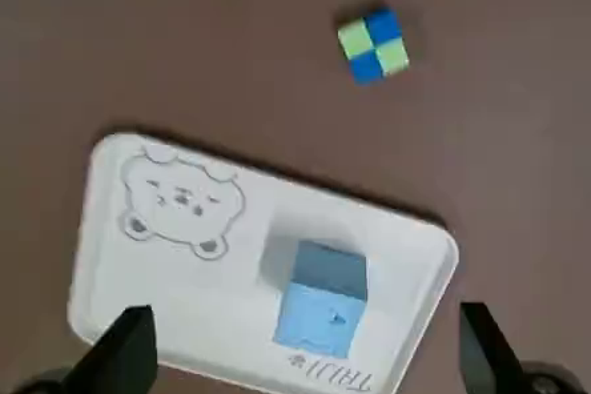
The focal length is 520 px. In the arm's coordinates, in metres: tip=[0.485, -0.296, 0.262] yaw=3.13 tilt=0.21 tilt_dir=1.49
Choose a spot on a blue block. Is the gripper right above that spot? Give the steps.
Blue block: pixel (384, 27)
Where the gripper would land: (334, 89)
Error right in the image ≈ 0.035 m
Error up in the image ≈ 0.050 m
Image right, in the arm's axes = (cos(yaw), sin(yaw)) = (cos(3.13), sin(3.13)) = (-1.000, 0.012)
Image up, in the arm's axes = (-sin(yaw), cos(yaw)) = (-0.012, -1.000)
Move = error right × image right + error up × image up = 0.035 × (-1.000, 0.012) + 0.050 × (-0.012, -1.000) = (-0.036, -0.050) m
New position = tip + move = (0.485, -0.296) + (-0.036, -0.050) = (0.449, -0.346) m
Distance to move = √((-0.036)² + (-0.050)²) = 0.062 m
Lined up (within 0.02 m)? 0.062 ≥ 0.02, so no
